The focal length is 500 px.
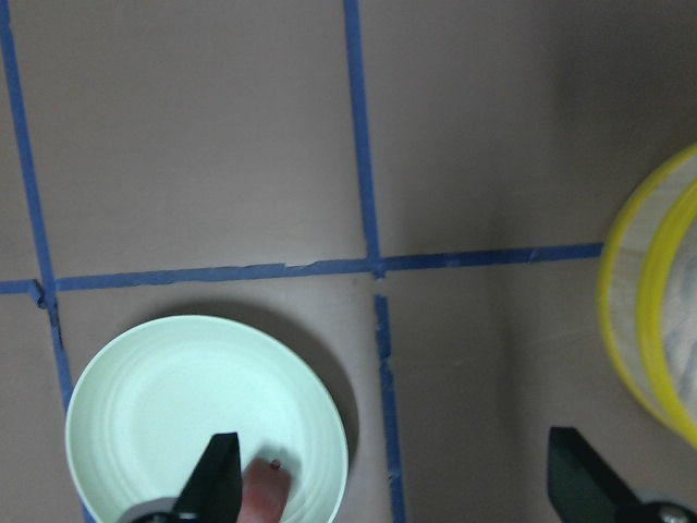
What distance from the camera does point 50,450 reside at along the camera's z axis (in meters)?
0.392

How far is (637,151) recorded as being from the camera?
0.327 m

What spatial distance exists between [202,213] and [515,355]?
241 mm

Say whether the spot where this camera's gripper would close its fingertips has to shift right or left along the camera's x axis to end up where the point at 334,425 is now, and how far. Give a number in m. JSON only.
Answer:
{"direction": "left", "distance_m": 0.024}

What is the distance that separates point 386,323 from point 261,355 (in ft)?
0.299

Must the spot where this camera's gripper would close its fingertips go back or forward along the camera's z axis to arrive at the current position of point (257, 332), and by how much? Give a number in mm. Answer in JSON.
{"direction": "forward", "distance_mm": 177}

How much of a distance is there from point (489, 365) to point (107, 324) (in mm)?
279

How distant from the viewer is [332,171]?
0.345 meters

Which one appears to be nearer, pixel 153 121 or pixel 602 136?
pixel 602 136

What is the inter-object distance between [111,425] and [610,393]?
360mm

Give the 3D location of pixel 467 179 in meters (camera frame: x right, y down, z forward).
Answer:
(0.078, -0.056, 0.338)

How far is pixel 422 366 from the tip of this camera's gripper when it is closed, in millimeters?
202

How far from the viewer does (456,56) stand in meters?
0.329

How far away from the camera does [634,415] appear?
1.147 ft

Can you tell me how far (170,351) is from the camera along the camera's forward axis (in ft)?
1.196

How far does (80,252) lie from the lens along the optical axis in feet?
1.205

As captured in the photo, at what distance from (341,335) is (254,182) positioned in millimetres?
123

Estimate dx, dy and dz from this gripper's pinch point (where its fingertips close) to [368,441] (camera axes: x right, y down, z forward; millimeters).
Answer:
(0, 73, 209)

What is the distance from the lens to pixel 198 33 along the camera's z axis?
0.340m

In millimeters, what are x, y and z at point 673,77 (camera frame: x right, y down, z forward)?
(205, -118, 319)

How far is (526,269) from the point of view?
0.343 metres

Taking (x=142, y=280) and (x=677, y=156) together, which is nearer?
(x=677, y=156)

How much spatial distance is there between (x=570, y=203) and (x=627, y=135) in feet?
0.181

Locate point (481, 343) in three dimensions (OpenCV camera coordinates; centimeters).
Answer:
(9.1, 5.6, 35.2)

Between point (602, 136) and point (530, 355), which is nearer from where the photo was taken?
point (602, 136)
